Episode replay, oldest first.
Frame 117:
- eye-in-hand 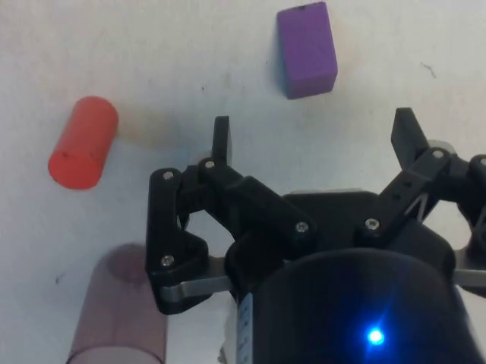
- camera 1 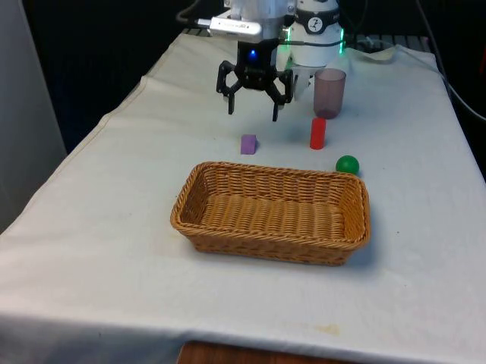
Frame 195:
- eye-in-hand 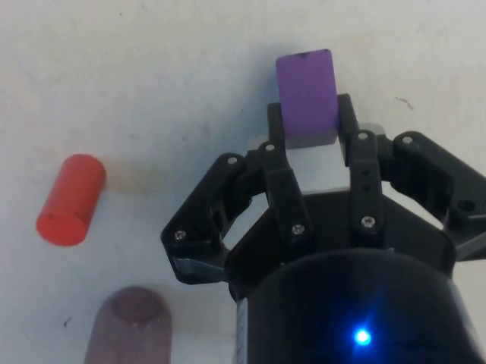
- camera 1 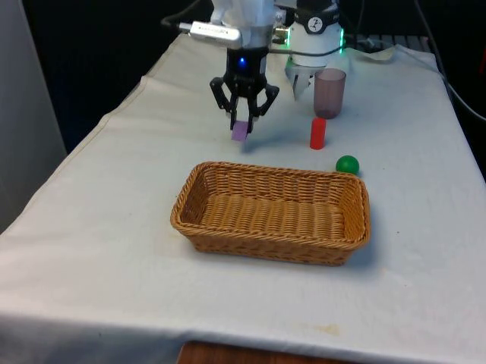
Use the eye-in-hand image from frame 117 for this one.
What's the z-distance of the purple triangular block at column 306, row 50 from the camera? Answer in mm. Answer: 278
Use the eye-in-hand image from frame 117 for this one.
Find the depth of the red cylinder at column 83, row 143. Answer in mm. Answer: 269
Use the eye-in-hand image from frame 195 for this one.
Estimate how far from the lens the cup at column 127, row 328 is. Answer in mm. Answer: 382
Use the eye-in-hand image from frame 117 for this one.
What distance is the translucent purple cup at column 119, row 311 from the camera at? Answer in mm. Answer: 342
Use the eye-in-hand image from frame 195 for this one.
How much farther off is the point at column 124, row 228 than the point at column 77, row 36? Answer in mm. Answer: 90
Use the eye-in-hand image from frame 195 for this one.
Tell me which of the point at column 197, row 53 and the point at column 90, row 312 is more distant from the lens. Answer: point at column 90, row 312
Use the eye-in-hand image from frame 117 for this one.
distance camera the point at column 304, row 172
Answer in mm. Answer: 357
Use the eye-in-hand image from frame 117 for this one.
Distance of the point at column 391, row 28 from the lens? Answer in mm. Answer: 292
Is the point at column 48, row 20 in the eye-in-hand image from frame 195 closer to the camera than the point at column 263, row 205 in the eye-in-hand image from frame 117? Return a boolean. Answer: False
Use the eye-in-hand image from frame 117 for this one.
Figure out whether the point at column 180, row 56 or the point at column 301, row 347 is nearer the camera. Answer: point at column 301, row 347
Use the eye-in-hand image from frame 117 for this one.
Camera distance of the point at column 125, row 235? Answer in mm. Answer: 388
